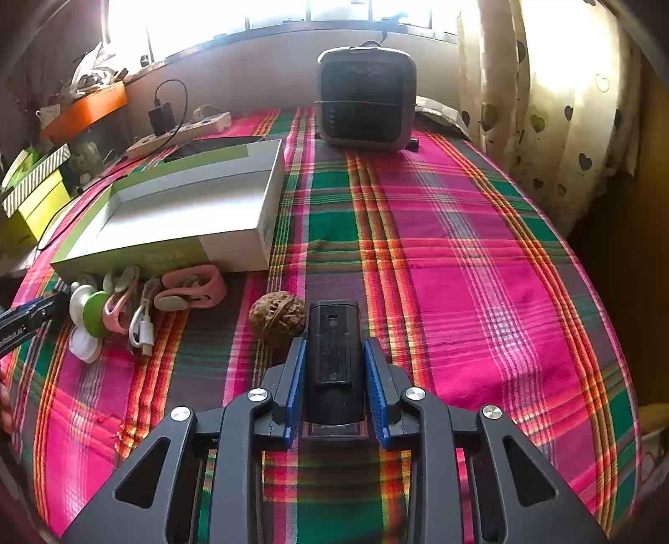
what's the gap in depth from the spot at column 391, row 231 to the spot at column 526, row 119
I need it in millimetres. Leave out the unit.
249
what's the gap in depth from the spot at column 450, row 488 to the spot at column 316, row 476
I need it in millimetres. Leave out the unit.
50
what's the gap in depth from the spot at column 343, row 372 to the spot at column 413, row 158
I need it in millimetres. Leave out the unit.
176
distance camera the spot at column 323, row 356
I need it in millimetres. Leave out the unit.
105
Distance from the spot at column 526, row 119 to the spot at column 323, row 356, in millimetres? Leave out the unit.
771
